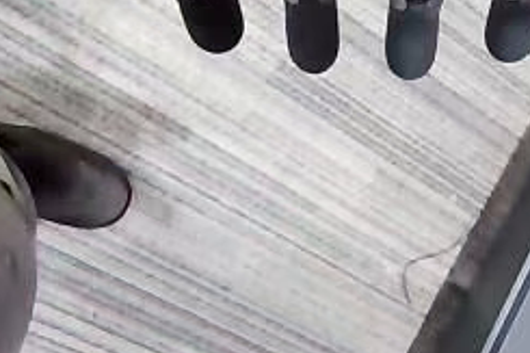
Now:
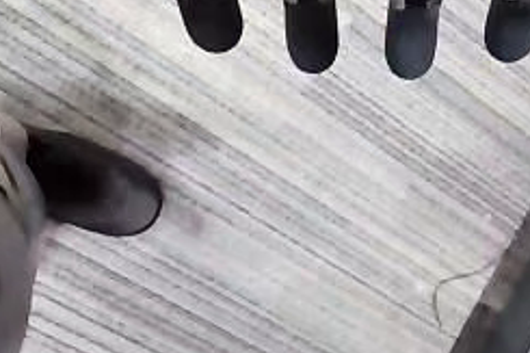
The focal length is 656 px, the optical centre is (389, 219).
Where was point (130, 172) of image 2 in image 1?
[98, 164]
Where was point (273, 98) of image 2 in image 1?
[239, 87]
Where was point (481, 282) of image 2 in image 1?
[448, 261]
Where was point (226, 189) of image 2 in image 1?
[195, 179]
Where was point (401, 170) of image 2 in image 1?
[366, 154]
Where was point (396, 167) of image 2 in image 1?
[362, 152]
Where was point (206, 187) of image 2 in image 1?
[175, 177]
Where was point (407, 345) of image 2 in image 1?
[378, 324]
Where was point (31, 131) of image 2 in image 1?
out of view
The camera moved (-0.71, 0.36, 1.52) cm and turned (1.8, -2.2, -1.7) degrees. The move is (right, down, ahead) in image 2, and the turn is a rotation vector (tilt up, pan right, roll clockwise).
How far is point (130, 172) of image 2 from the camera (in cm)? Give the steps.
Match in image 1: (98, 164)
Lens distortion: small
Corrected for the turn = (98, 164) rotated by (-1.8, 2.2, 1.7) degrees = (130, 177)
Disparity in y = 177 - 172 = 5 px, too small to triangulate
Estimated depth ≈ 50.1 cm
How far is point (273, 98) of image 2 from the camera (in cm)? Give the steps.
Match in image 1: (239, 87)
Lens distortion: small
Corrected for the turn = (239, 87) rotated by (-1.8, 2.2, 1.7) degrees = (270, 105)
Disparity in y = 105 - 98 = 7 px, too small to triangulate
Estimated depth ≈ 55.7 cm
